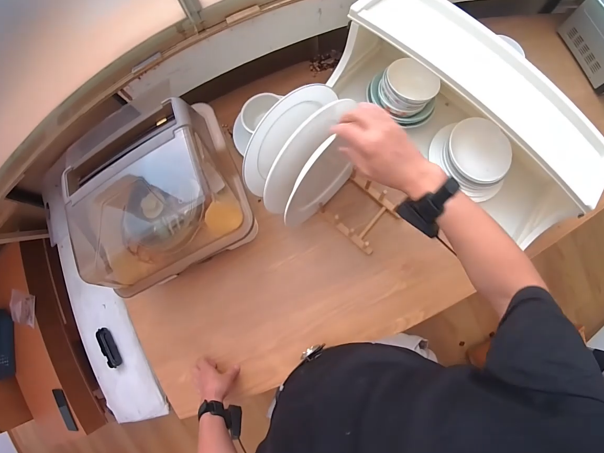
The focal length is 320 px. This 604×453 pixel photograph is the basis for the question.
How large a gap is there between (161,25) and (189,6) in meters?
0.148

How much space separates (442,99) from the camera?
2.312ft

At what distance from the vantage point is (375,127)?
401 millimetres

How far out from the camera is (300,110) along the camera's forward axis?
22.10 inches

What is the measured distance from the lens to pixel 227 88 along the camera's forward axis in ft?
2.476

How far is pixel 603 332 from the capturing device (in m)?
1.107

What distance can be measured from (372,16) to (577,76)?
0.813 metres

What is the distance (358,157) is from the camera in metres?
0.429

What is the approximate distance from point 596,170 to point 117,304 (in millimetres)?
1136

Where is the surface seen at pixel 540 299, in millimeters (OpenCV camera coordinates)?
(273, 86, 291)

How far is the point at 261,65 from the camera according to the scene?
73.2cm

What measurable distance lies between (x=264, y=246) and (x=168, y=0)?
1.918 feet

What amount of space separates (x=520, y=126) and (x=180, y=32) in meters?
0.607

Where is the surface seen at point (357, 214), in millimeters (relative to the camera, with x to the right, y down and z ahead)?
(120, -26, 697)

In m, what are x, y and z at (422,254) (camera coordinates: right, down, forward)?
(0.266, 0.063, 0.679)

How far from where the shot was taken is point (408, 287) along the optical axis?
0.682 meters

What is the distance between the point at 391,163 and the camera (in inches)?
15.58
